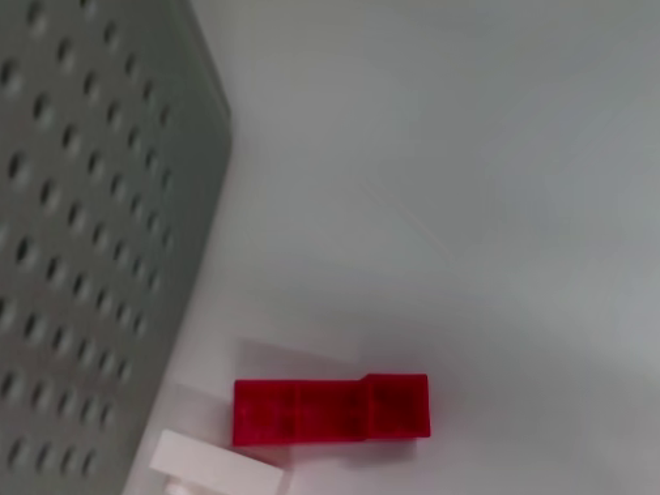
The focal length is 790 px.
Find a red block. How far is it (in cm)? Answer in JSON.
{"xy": [331, 410], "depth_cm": 19.5}
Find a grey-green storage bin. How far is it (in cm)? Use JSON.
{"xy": [79, 251], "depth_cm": 14.3}
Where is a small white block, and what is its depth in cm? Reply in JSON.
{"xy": [218, 482], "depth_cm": 18.5}
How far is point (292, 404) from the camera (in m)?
0.20
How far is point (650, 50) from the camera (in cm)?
23.0
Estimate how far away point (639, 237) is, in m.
0.21
